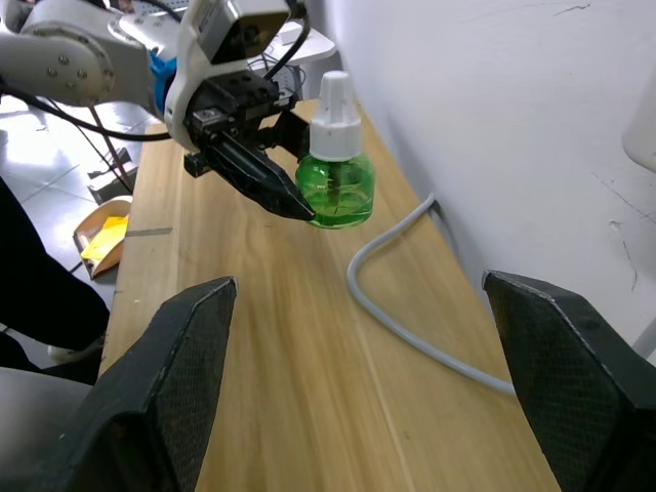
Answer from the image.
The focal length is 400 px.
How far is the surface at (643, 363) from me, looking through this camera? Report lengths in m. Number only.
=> 0.063
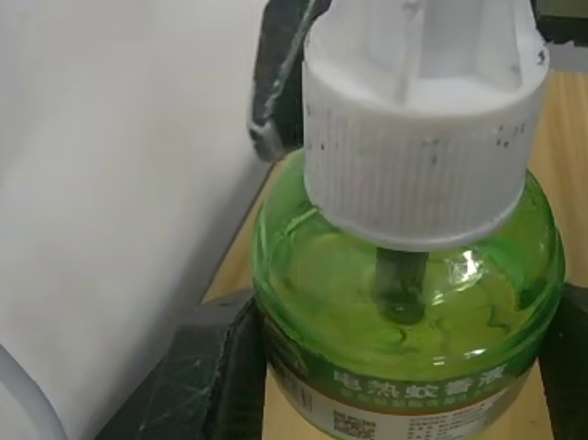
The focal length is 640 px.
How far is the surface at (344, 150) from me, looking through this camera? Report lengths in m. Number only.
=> 0.062
